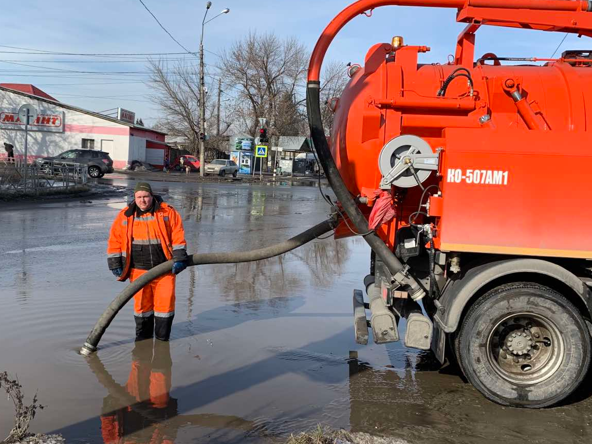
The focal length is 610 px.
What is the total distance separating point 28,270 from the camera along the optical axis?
880cm

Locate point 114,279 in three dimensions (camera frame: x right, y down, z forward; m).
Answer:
(-2.59, 0.82, 8.51)

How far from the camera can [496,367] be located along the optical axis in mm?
4772

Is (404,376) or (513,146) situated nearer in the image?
(513,146)

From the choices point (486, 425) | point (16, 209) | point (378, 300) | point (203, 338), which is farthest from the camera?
point (16, 209)

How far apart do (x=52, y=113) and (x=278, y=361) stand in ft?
146

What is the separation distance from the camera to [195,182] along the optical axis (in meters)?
35.6

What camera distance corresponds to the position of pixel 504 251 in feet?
15.1

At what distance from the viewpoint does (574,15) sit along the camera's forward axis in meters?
5.54

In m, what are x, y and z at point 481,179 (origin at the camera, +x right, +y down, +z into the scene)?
(1.36, -0.31, 4.58)

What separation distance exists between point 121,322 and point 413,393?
328cm

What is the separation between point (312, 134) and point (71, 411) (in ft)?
9.25

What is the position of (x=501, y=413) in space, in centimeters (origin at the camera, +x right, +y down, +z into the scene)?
(153, 143, 466)

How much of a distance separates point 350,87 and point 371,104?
632mm

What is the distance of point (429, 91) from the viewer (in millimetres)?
5142

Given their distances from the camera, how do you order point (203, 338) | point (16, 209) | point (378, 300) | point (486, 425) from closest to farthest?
point (486, 425), point (378, 300), point (203, 338), point (16, 209)

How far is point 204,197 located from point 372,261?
18637 millimetres

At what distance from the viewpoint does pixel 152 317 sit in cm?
607

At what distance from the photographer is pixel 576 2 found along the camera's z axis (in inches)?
217

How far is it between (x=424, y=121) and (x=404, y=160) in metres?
0.49

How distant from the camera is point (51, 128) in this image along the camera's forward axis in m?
45.1

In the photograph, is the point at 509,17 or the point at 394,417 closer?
the point at 394,417
